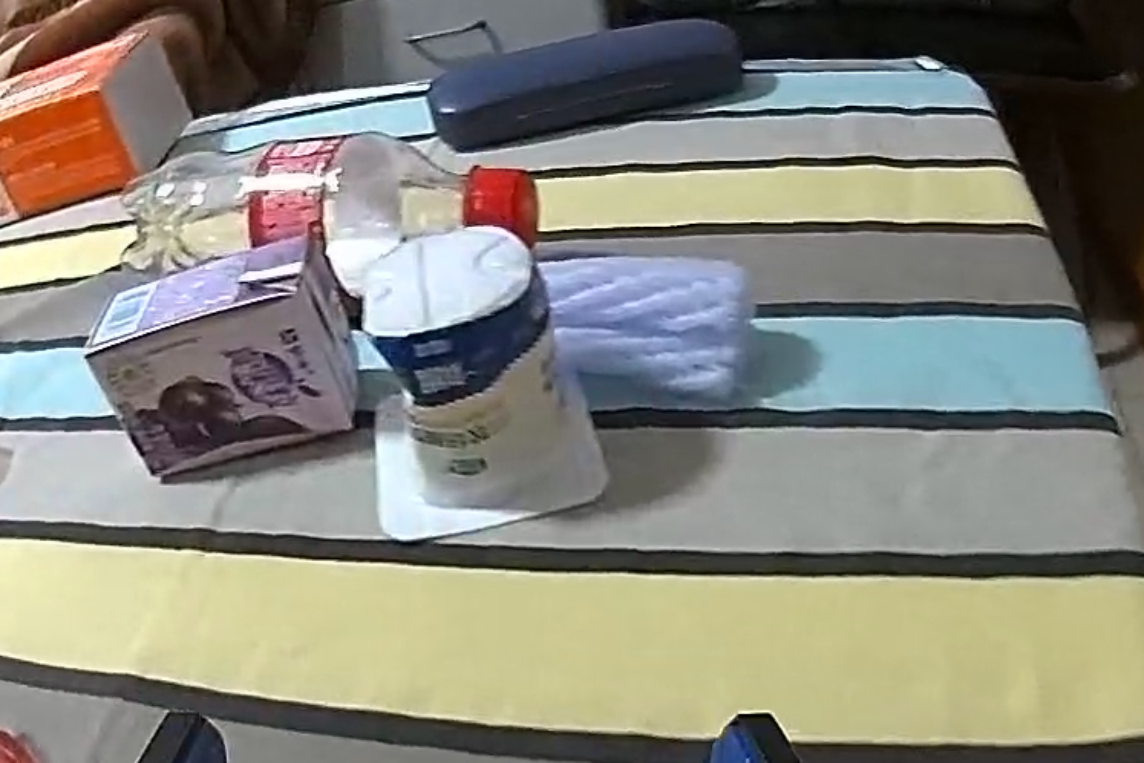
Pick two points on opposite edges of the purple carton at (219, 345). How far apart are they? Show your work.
Real span ≈ 6.0 cm
Edges: (198, 268), (250, 457)
Span in the image = √((250 - 198)² + (457 - 268)²) = 196 px
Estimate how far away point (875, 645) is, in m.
0.193
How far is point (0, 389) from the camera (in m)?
0.361
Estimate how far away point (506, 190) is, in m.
0.292
